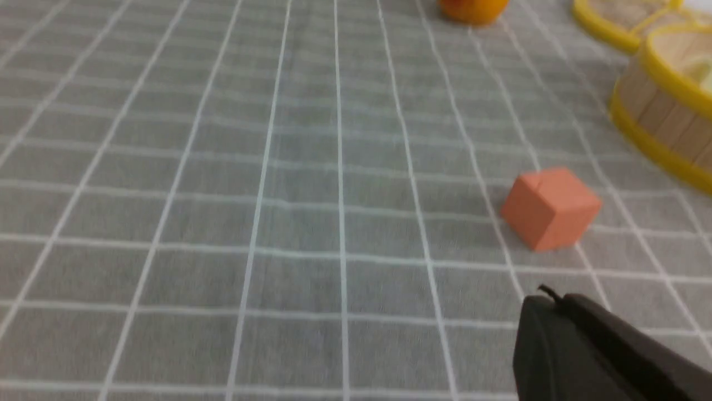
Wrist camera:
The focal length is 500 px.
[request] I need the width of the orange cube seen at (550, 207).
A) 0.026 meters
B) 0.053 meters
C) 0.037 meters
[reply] B
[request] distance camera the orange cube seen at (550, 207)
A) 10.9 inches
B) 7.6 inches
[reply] A
